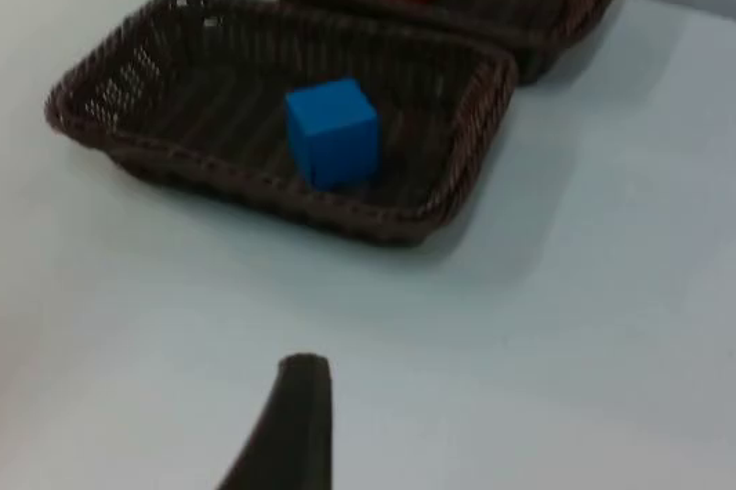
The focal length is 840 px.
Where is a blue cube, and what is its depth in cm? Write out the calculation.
Location: (332, 118)
Edges: (321, 84), (346, 183)
Size in pixels = sqrt((346 - 321)^2 + (183 - 84)^2) = 102 px
Actual size: about 6.9 cm
Depth = focal length * actual size / size in pixels = 840 * 6.9 / 102 = 56.8 cm
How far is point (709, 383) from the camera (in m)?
0.460
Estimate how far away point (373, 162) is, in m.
0.562
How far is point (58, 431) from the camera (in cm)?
46.1
